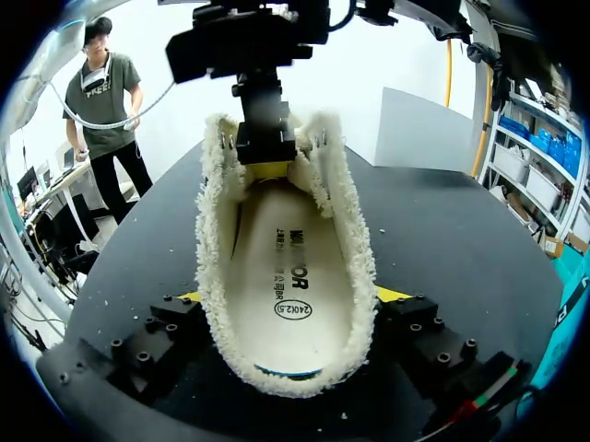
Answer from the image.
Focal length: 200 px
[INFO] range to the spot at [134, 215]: 19.4 cm
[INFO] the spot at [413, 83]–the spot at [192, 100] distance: 167.2 cm
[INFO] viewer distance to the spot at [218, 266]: 7.6 cm
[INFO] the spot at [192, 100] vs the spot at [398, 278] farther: The spot at [192, 100]
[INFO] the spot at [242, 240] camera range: 12.2 cm
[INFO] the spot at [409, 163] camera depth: 31.1 cm
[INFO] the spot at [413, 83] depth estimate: 102.3 cm
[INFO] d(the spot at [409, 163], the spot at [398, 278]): 27.3 cm
